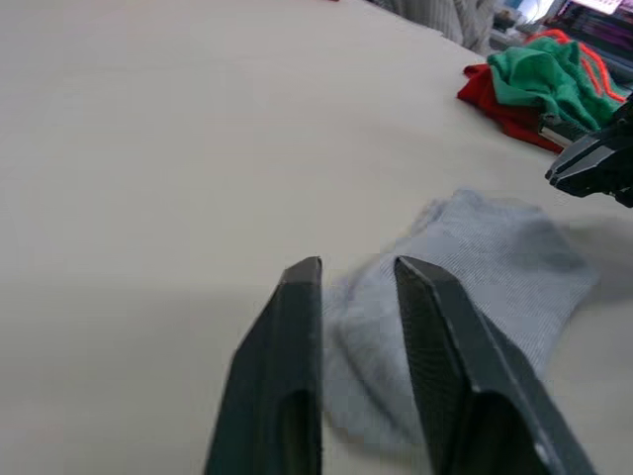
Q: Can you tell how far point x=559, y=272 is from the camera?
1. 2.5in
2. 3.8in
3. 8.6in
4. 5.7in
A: 3. 8.6in
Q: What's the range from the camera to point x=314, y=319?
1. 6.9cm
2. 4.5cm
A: 1. 6.9cm
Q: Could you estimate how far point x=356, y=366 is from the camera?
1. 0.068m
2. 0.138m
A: 2. 0.138m
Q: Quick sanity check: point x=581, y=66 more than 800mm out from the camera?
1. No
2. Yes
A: 1. No
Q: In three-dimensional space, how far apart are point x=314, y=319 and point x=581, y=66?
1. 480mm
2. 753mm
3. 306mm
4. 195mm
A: 1. 480mm
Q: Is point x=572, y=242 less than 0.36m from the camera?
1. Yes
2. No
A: 1. Yes
